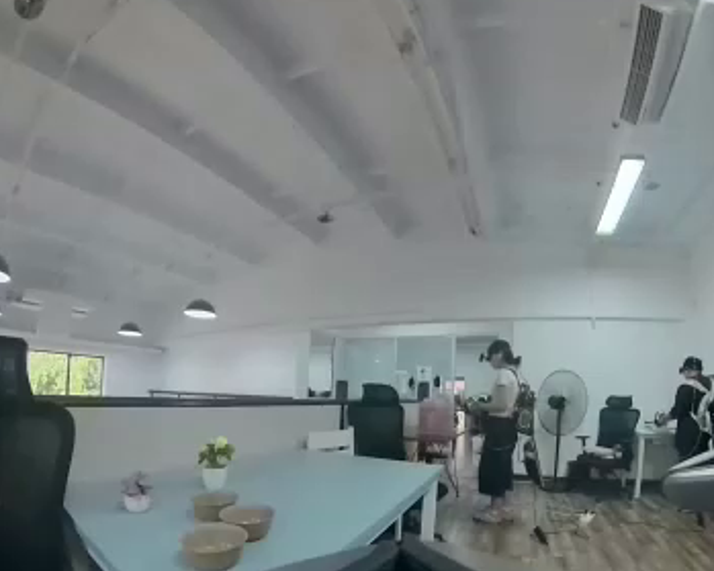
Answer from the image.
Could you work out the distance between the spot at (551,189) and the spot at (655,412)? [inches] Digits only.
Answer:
117.7
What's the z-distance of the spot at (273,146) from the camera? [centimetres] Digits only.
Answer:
356.3
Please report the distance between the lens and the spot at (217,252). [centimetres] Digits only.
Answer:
533.7
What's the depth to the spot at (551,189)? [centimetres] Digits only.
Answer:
322.6
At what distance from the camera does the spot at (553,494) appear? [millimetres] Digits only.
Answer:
2411
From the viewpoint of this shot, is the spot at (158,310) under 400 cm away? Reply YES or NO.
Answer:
NO
